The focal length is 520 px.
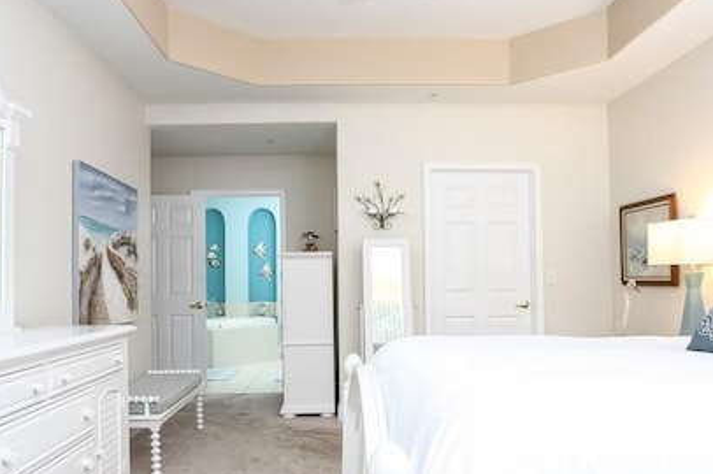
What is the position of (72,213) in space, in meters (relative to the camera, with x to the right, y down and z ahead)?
(-1.63, -0.13, 2.97)

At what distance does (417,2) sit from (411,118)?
1080mm

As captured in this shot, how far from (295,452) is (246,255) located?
5726mm

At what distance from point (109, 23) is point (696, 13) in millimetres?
3211

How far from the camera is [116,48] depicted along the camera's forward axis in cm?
327

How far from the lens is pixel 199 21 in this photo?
361cm

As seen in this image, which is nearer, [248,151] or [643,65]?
[643,65]

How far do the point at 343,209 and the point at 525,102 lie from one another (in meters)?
1.74

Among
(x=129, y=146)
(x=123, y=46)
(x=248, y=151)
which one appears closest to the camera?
(x=123, y=46)

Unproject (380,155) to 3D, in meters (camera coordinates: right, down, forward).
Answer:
(0.19, -0.66, 4.36)

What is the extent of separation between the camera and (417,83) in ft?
13.1

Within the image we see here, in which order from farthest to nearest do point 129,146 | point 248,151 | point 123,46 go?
point 248,151 > point 129,146 > point 123,46

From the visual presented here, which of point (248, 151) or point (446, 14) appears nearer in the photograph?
point (446, 14)

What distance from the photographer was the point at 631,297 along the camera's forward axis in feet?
13.3

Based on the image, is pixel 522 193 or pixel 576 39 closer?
pixel 576 39

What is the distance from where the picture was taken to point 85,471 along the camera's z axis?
189 cm

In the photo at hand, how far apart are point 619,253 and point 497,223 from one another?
989 mm

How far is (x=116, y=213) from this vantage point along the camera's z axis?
3.53 m

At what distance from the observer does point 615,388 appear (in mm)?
1219

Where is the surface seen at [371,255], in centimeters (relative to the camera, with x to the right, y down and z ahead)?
(12, 16, 415)

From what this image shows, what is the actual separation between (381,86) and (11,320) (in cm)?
290

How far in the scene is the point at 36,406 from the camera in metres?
1.59

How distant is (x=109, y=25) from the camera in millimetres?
2975
